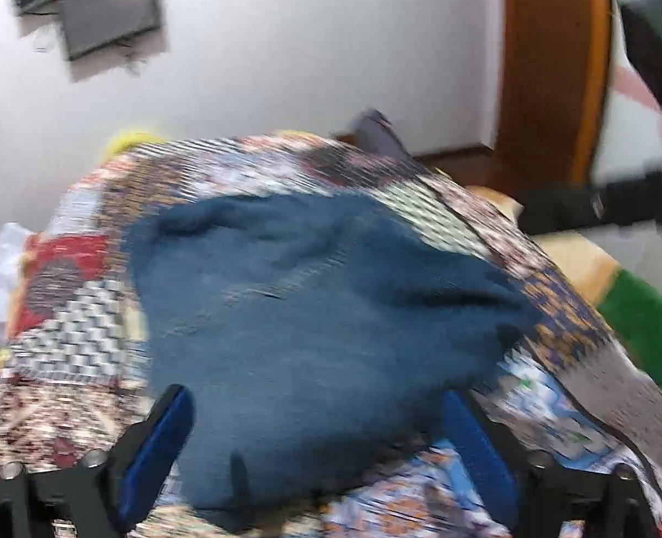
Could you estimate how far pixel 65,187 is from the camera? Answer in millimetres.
1119 mm, roughly.
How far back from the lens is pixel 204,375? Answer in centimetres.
Its depth is about 18.6 cm.
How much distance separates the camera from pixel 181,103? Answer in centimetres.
Around 121.1 cm.
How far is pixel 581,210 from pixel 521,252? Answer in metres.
Just about 0.312 m.
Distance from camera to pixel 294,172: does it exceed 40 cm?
yep
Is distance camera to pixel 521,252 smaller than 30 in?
yep
